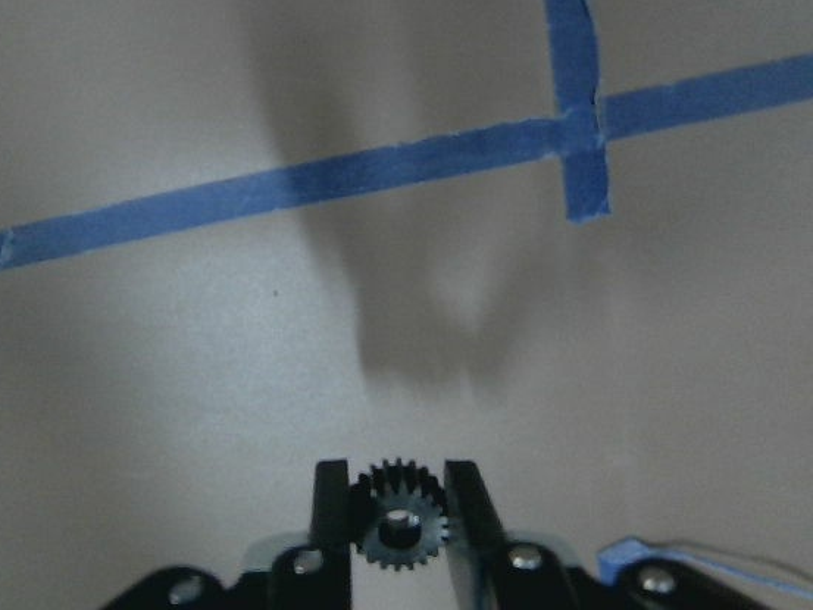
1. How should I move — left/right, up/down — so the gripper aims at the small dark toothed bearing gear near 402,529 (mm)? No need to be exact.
1 mm right, 2 mm down
